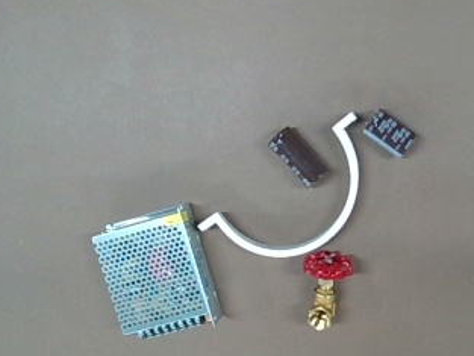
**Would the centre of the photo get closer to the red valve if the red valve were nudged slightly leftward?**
yes

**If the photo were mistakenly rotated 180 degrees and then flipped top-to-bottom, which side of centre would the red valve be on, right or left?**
left

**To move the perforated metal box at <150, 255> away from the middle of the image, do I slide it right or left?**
left

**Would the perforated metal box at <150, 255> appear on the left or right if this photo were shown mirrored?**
right

